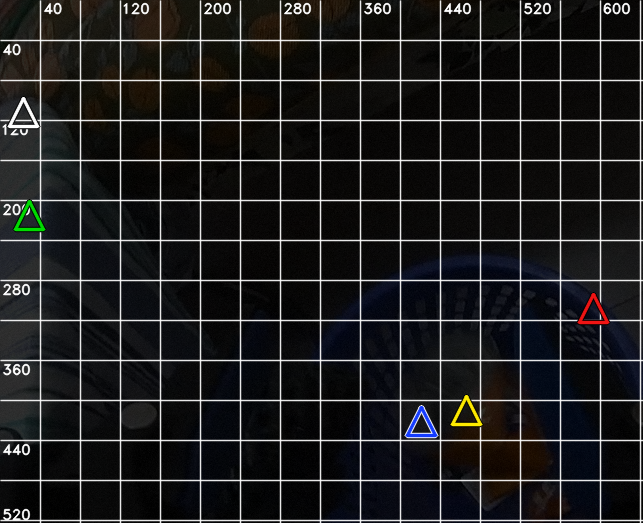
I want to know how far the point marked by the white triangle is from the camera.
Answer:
0.385 m
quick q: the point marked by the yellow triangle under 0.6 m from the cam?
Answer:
Yep
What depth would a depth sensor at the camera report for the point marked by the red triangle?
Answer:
0.277 m
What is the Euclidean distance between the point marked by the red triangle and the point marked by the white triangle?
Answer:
0.477 m
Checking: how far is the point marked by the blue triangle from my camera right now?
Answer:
0.439 m
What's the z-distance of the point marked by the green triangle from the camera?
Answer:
0.281 m
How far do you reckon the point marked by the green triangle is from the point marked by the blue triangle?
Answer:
0.359 m
